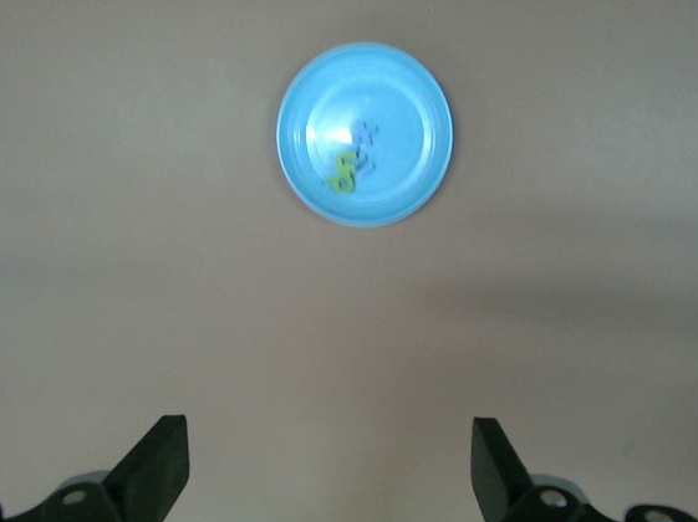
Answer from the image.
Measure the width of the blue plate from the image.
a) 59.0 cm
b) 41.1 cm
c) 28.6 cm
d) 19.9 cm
d) 19.9 cm
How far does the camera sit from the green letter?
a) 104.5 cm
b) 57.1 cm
b) 57.1 cm
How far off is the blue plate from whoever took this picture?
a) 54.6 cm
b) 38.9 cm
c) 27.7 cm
a) 54.6 cm
